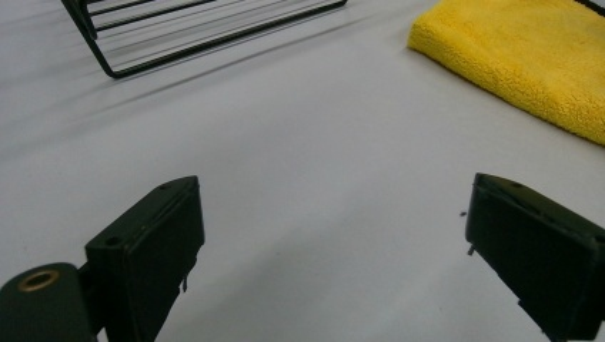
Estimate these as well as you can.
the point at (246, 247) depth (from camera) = 137 mm
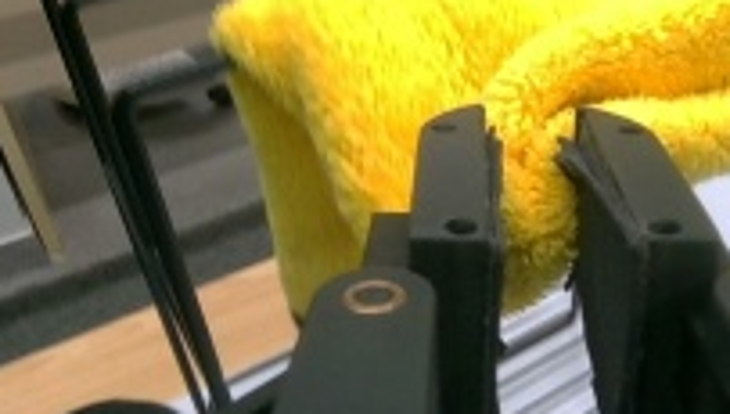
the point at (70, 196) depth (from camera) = 1655 mm
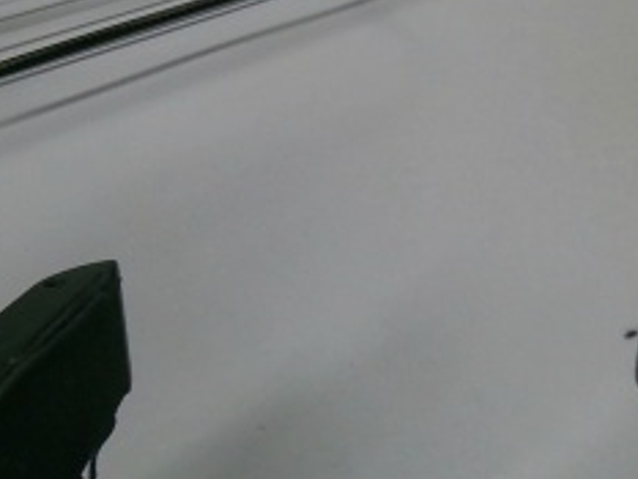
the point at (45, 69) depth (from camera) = 207 mm
